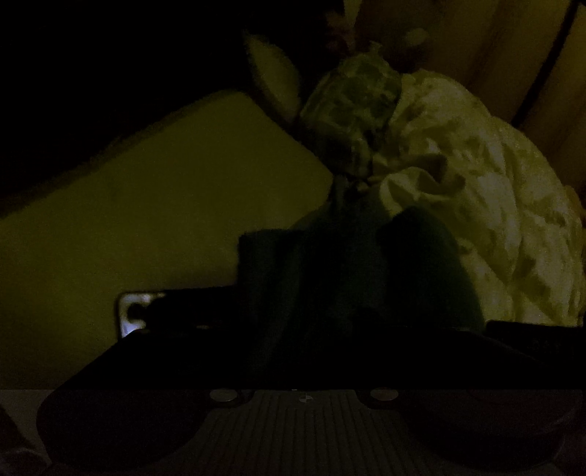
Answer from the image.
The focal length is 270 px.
Operator: How far away from the viewer does point 387,184 sit? A rough figure will do.
Robot: 41 centimeters
Operator: Tell me the distance from the viewpoint to point 384,180. A rough figure will do.
Robot: 41 centimeters
Operator: From the viewpoint of this shot, is point 83,269 under 9.2 centimeters away?
Robot: no
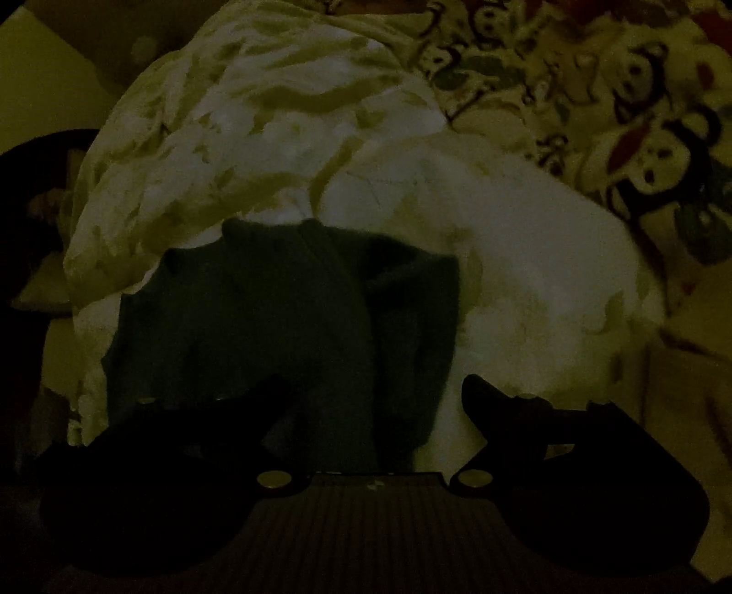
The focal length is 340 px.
Operator: How far away from the viewer does point 442,369 sit? A rough figure will do.
Robot: 17 centimeters
Operator: Tell me the distance from the viewpoint to point 554,162. A rough figure will do.
Robot: 18 centimeters
Operator: From the viewpoint of this shot, is point 190,251 under 40 centimeters away?
Robot: yes
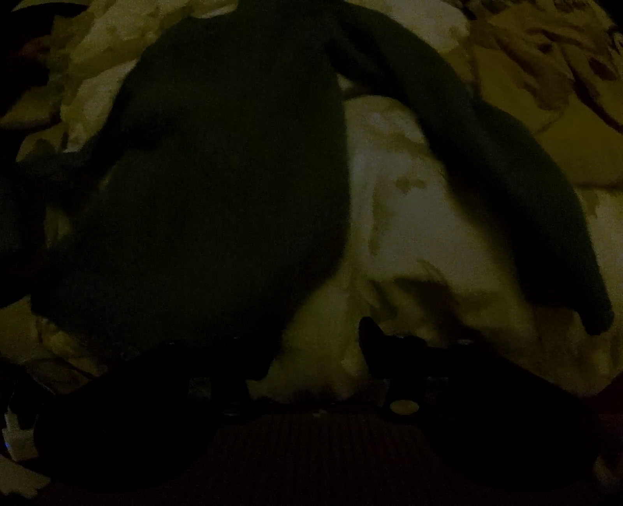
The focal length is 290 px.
Operator: How far away from the viewer does point 459,29 sit? A rough figure will do.
Robot: 21 centimeters
Operator: Tell me the distance from the viewpoint to point 486,229. A rough figure will do.
Robot: 16 centimeters
Operator: From the viewpoint of this shot, is point 442,172 under 14 centimeters away?
Robot: no
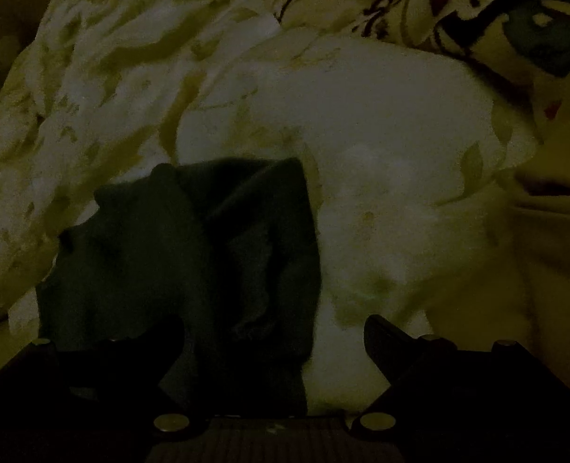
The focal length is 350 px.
Operator: How far away from the viewer does point 119,208 sit? A rough figure will do.
Robot: 24 centimeters
Operator: Tell me the distance from the viewpoint to point 201,264. A rough figure will do.
Robot: 18 centimeters
Operator: From the viewpoint of this shot, is point 7,295 under 69 centimeters away?
Robot: yes
